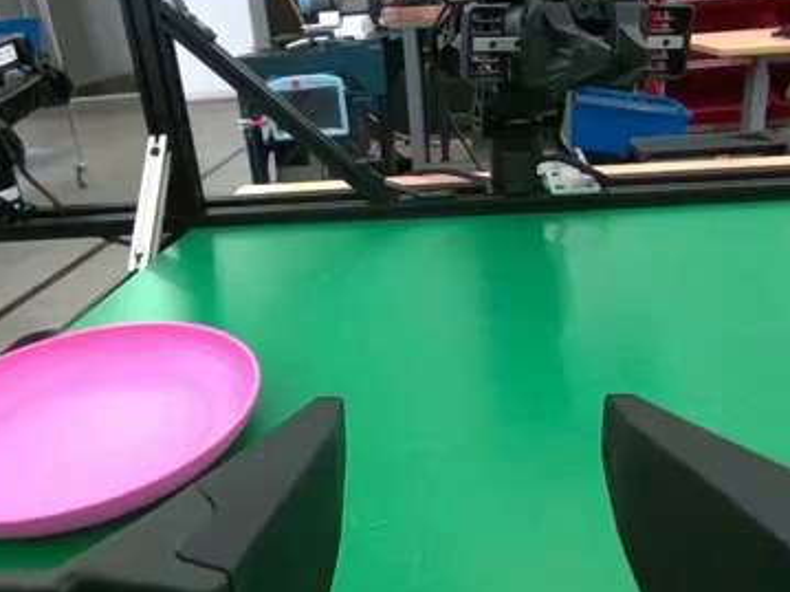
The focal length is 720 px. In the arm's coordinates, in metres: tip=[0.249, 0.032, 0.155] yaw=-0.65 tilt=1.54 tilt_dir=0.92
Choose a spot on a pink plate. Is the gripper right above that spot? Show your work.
Pink plate: pixel (69, 430)
Going straight down, the gripper lands: below the picture
Error right in the picture ≈ -0.225 m
Error up in the picture ≈ 0.258 m
Picture right, in the arm's axes = (cos(yaw), sin(yaw)) = (cos(-0.65), sin(-0.65)) = (0.796, -0.605)
Picture up, in the arm's axes = (-sin(yaw), cos(yaw)) = (0.605, 0.796)
Move = error right × picture right + error up × picture up = -0.225 × (0.796, -0.605) + 0.258 × (0.605, 0.796) = (-0.023, 0.341) m
Goal = tip + move = (0.249, 0.032) + (-0.023, 0.341) = (0.226, 0.373) m
Length of the move = √((-0.023)² + 0.341²) = 0.342 m
Lined up (within 0.02 m)? 0.342 ≥ 0.02, so no
